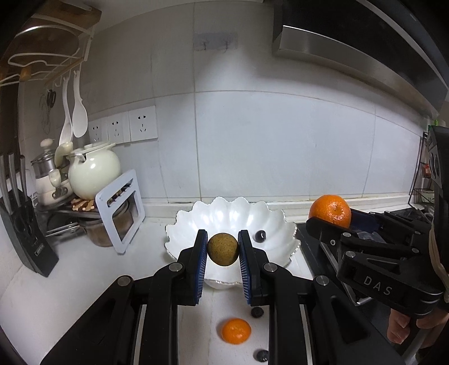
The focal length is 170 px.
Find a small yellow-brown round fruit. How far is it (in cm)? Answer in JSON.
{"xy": [222, 245], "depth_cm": 10.7}
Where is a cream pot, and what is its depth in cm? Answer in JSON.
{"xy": [94, 168], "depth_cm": 32.2}
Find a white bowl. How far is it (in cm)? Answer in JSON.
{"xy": [220, 216], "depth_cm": 46.7}
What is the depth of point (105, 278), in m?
0.29
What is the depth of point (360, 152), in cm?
43.3
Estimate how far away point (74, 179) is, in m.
0.30
